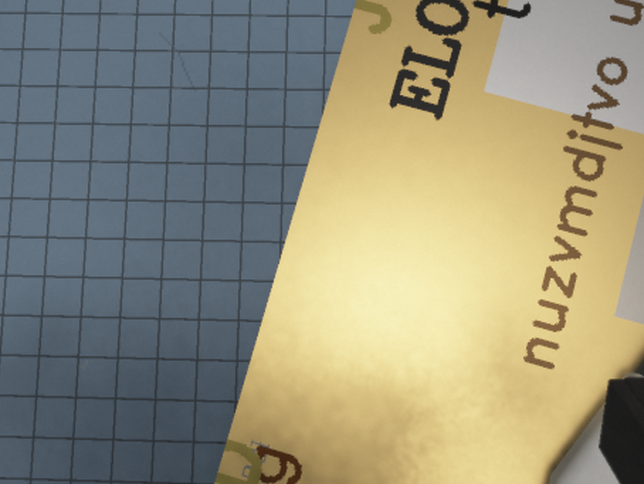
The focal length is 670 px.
Input: In this picture, how far from the camera is the plug at <583, 463>, in cm?
Output: Close to 16.5 centimetres.
Input: Depth reading at the surface at <305, 119>, in cm?
Output: About 19.0 centimetres.
Input: What is the Euclidean distance between the plug at <583, 463> and the surface at <397, 121>, in cm?
Output: Around 10.0 centimetres.
